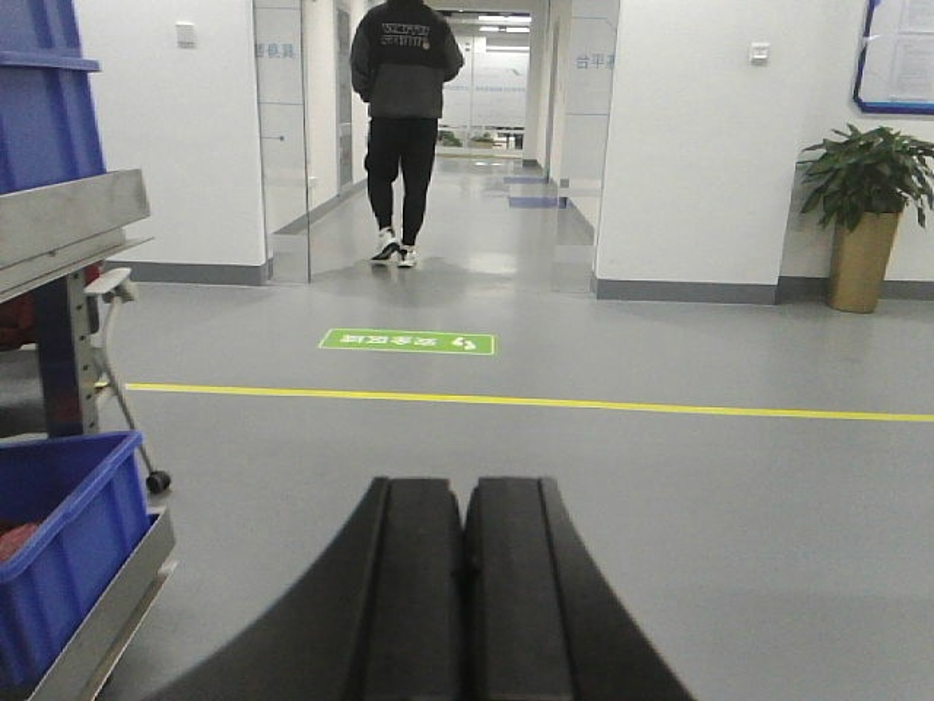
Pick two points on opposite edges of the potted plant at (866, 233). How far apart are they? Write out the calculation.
True size ~ 89.6 cm
Edges: (866, 132), (866, 311)
Size in the image = 311 - 132 = 179 px
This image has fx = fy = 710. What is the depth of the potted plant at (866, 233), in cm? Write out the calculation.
Distance = focal length * true size / size in the image = 710 * 89.6 / 179 = 355.4 cm
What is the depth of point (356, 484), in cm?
190.7
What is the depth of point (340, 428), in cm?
222.9
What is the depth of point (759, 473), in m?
2.02
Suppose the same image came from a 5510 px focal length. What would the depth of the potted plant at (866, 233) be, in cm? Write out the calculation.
Distance = focal length * true size / size in the image = 5510 * 89.6 / 179 = 2758.1 cm
